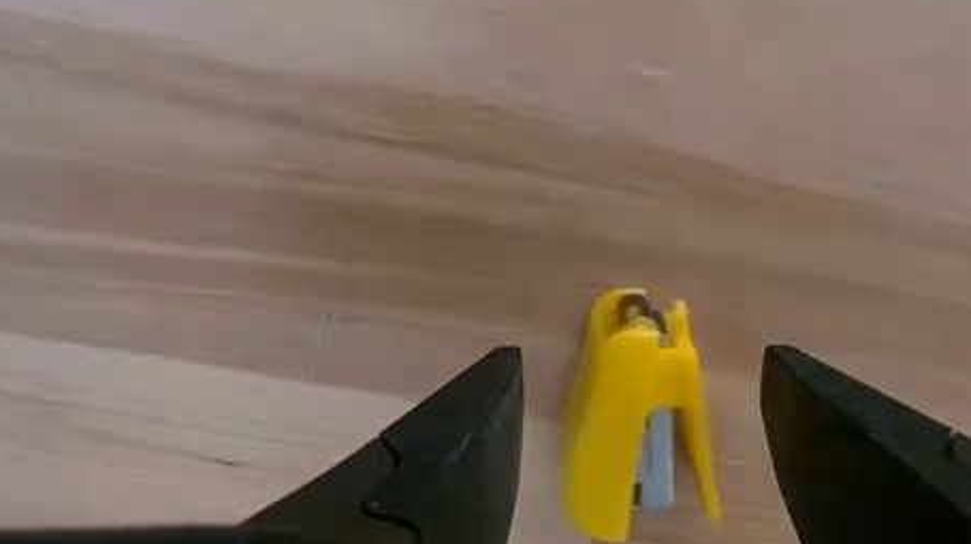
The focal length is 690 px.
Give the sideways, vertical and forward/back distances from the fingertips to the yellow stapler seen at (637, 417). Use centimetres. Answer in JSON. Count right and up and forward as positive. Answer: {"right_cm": -0.2, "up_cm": -0.4, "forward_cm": -0.6}
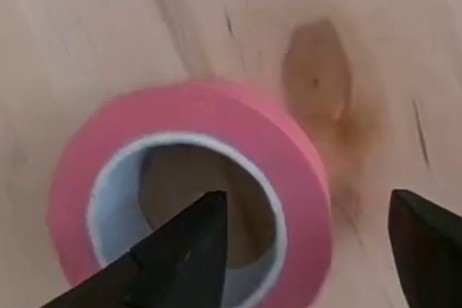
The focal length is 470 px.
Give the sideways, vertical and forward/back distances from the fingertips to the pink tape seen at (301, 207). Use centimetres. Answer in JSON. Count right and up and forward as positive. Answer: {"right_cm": -0.3, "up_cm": 0.4, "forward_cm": -0.7}
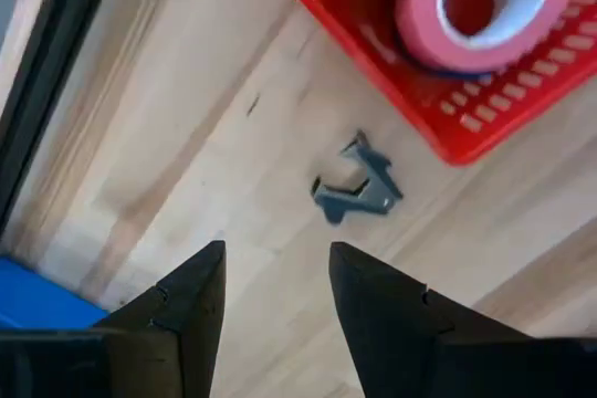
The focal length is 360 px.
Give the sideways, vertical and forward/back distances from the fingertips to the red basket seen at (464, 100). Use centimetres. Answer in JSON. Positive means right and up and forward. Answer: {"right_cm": 8.9, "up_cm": 4.4, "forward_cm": 7.1}
